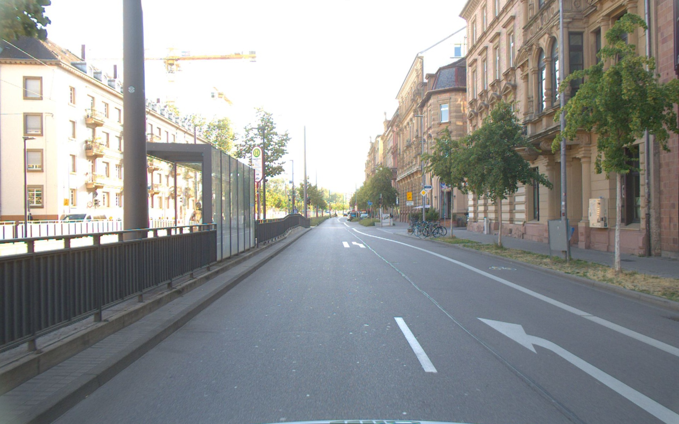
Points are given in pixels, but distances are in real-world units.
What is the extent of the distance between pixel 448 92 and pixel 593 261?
42940 mm

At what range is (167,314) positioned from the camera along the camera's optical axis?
7.85 m

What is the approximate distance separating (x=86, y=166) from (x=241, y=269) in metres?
50.5

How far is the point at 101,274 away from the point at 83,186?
56621 millimetres

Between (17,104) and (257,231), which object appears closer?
(257,231)

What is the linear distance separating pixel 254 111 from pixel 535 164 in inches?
548

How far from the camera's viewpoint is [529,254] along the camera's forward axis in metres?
20.8

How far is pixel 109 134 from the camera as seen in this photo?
64.6 meters

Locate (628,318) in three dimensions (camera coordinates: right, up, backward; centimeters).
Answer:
(450, -165, -905)

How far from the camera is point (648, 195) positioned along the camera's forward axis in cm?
1794

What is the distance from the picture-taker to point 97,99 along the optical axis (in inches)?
2412

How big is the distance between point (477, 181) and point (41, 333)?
19205 mm

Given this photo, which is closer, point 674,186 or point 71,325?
point 71,325

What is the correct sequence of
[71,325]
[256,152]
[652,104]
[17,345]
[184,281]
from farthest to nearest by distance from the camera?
[256,152] → [652,104] → [184,281] → [71,325] → [17,345]

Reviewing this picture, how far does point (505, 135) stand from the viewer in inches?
935

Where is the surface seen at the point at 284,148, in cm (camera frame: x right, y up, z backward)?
(-277, 260, -2616)

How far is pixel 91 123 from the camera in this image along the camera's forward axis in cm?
5855

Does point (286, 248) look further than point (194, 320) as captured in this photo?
Yes

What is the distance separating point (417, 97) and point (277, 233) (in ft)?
145

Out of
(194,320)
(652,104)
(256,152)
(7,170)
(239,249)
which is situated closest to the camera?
(194,320)

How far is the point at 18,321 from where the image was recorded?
4.74 m

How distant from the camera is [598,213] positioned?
20.9 meters

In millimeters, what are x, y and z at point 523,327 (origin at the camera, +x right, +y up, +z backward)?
(2498, -1583, -7993)
